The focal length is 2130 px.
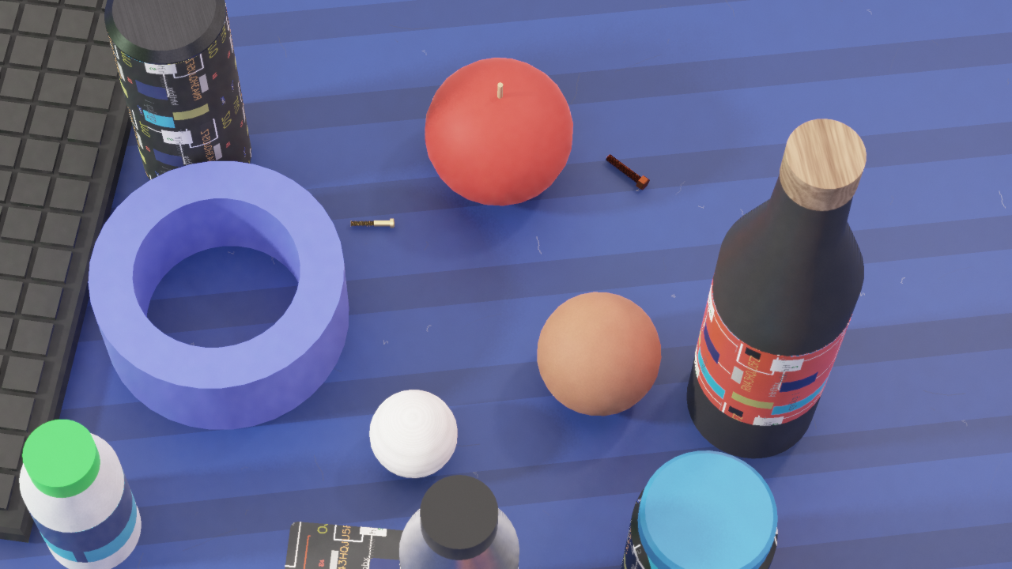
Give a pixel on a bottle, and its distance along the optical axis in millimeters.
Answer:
[78, 496], 889 millimeters

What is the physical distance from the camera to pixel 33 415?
3.190 feet

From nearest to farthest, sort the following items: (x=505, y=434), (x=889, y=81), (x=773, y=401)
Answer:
(x=773, y=401) < (x=505, y=434) < (x=889, y=81)

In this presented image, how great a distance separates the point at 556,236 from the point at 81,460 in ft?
0.885

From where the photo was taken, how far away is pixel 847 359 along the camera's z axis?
3.306ft

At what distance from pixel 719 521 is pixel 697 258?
0.199 meters

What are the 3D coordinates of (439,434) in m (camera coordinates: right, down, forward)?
(-0.030, 0.067, 0.950)

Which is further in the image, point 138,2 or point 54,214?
point 54,214

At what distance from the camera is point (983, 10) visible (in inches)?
43.16

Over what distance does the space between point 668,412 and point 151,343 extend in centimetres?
24.0

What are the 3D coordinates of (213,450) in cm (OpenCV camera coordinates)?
(-13.5, 7.7, 98.1)

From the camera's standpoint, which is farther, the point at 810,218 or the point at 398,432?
the point at 398,432

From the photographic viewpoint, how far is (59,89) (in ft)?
3.430

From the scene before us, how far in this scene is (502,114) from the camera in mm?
989

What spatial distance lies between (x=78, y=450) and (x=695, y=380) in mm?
276

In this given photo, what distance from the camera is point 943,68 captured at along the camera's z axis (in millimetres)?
1080

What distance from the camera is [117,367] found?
38.56 inches

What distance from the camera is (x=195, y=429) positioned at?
98.6cm
